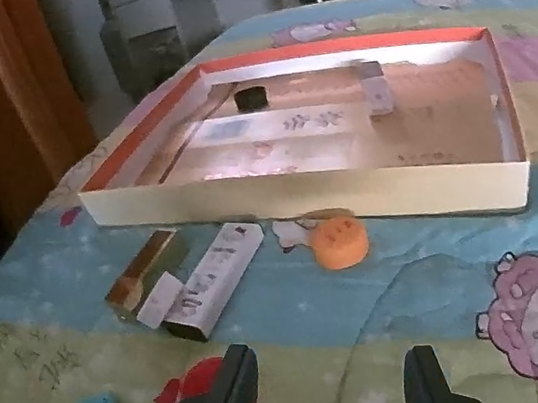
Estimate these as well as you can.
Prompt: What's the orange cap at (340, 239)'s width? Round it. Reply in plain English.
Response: Around 3 cm, I'd say.

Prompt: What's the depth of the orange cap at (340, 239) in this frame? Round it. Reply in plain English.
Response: Depth: 24 cm.

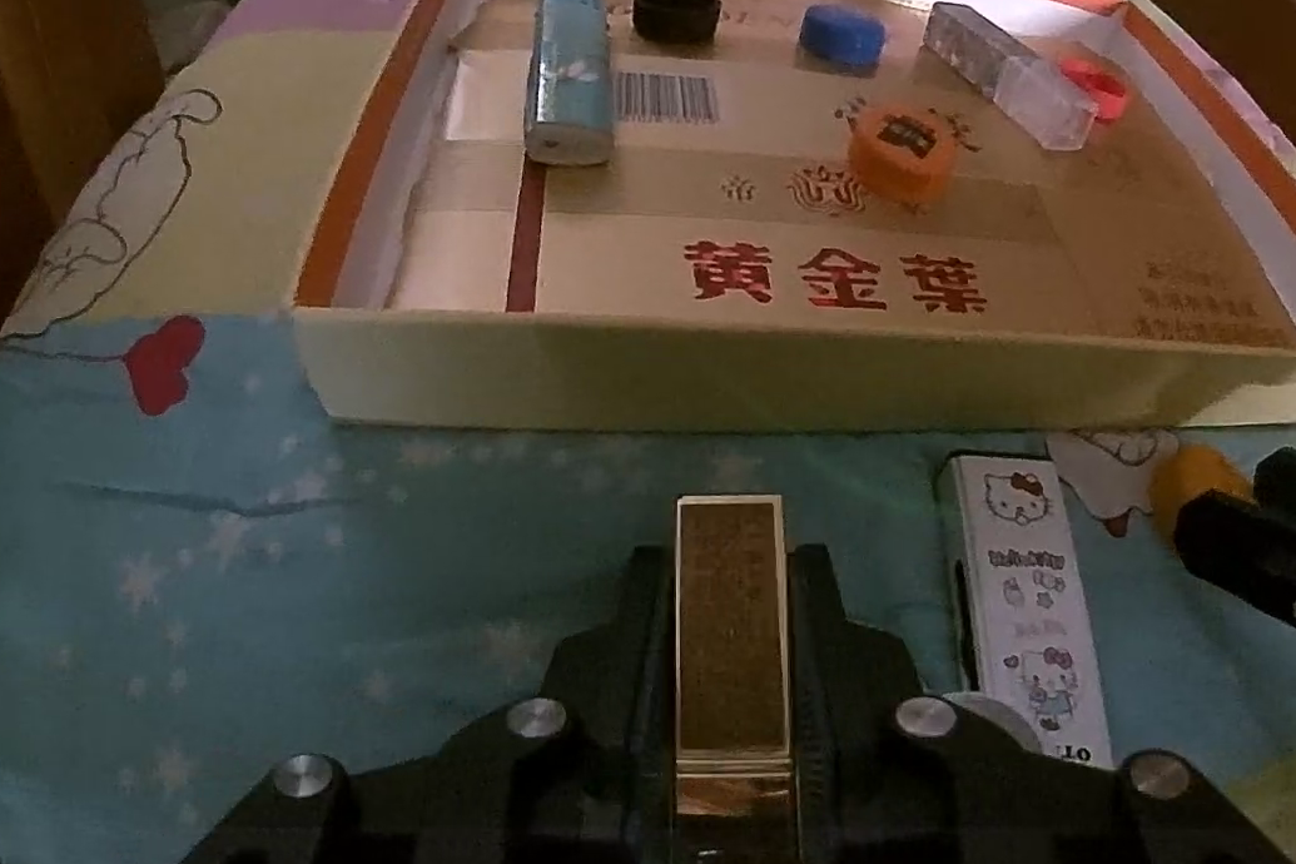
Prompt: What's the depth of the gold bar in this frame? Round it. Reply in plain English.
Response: Depth: 11 cm.

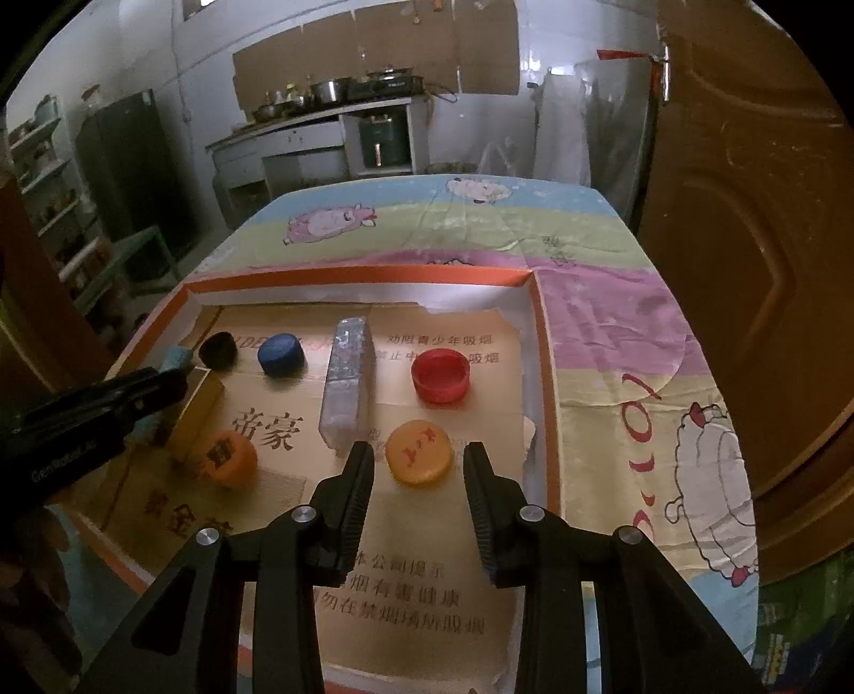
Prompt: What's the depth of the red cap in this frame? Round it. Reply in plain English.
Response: Depth: 17 cm.

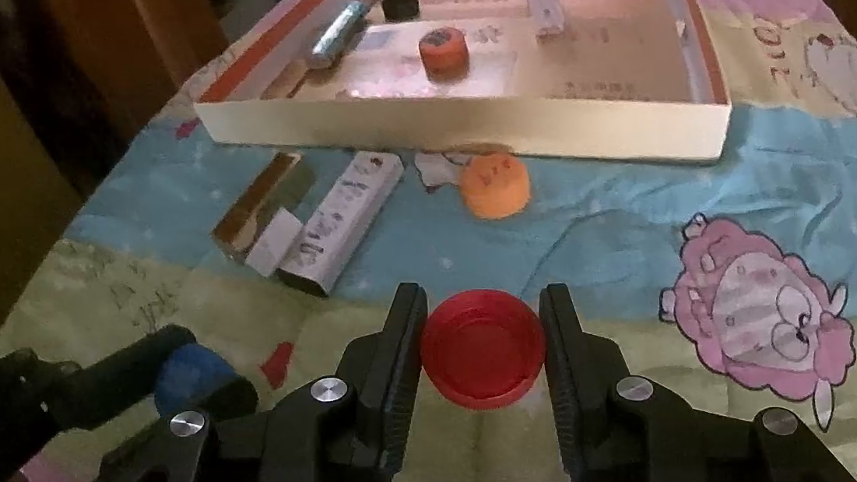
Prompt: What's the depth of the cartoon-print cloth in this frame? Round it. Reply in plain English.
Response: Depth: 16 cm.

